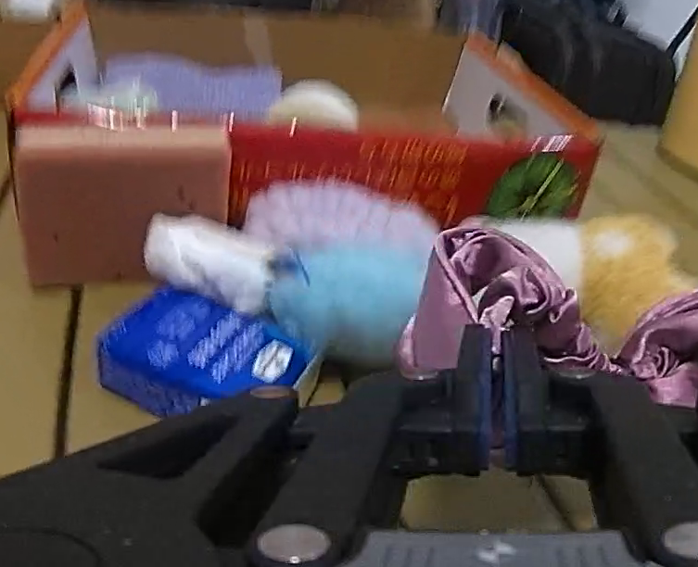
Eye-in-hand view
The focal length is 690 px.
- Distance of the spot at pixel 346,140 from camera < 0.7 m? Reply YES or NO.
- YES
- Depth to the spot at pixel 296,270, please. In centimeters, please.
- Around 25.7 cm
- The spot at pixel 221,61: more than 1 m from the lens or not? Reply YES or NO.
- NO
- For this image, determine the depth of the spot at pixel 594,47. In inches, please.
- Around 23.5 in
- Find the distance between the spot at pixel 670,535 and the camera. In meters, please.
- Around 0.060 m
